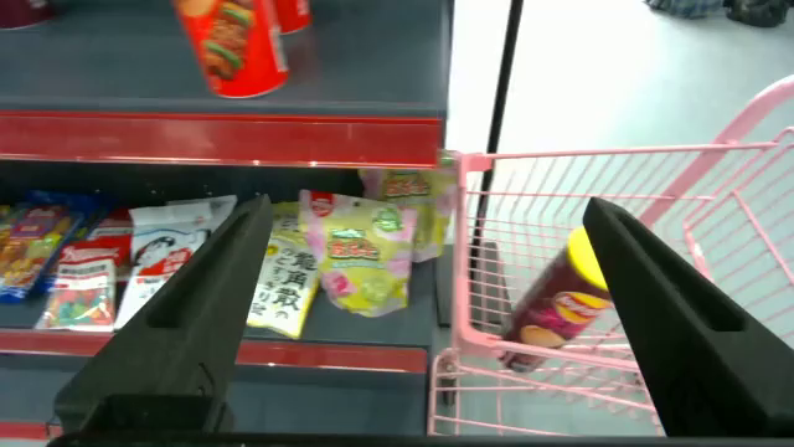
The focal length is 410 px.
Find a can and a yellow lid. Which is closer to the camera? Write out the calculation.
Can: at (232, 30), depth ≈ 28.9 cm
Yellow lid: at (583, 260), depth ≈ 36.2 cm
Comparison: 28.9 < 36.2
Closer: can
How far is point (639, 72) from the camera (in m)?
2.270
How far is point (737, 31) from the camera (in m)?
2.552
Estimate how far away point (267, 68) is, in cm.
31.7
